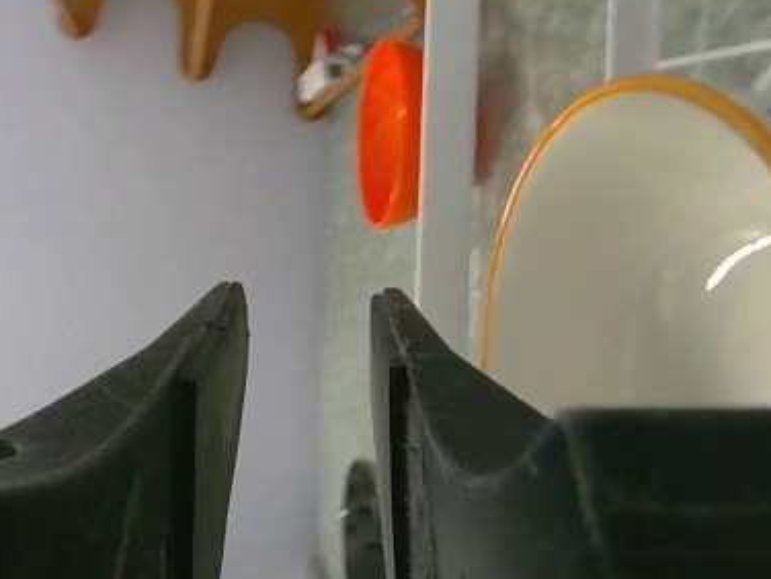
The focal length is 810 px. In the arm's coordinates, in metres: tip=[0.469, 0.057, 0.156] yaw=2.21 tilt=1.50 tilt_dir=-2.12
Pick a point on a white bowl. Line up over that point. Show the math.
White bowl: pixel (708, 247)
Spot straight below the gripper: (637, 302)
Gap right in the image: about 0.016 m
Gap up in the image: about 0.008 m
Image right, in the arm's axes = (cos(yaw), sin(yaw)) = (cos(2.21), sin(2.21)) = (-0.597, 0.803)
Image up, in the arm's axes = (-sin(yaw), cos(yaw)) = (-0.803, -0.597)
Move = gap right * image right + gap up * image up = 0.016 * (-0.597, 0.803) + 0.008 * (-0.803, -0.597) = (-0.016, 0.008) m
New position = tip + move = (0.469, 0.057) + (-0.016, 0.008) = (0.453, 0.065) m
Distance to move = sqrt((-0.016)^2 + 0.008^2) = 0.018 m
Lined up before the move (within 0.02 m)? 0.018 < 0.02, so yes
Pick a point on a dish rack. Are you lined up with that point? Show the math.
Dish rack: pixel (435, 235)
Spot straight below the gripper: (637, 302)
Gap right in the image: about -0.050 m
Gap up in the image: about 0.026 m
Image right, in the arm's axes = (cos(yaw), sin(yaw)) = (cos(2.21), sin(2.21)) = (-0.597, 0.803)
Image up, in the arm's axes = (-sin(yaw), cos(yaw)) = (-0.803, -0.597)
Move = gap right * image right + gap up * image up = -0.050 * (-0.597, 0.803) + 0.026 * (-0.803, -0.597) = (0.009, -0.056) m
New position = tip + move = (0.469, 0.057) + (0.009, -0.056) = (0.478, 0.001) m
Distance to move = sqrt(0.009^2 + (-0.056)^2) = 0.057 m
Lined up (within 0.02 m)? 0.057 >= 0.02, so no
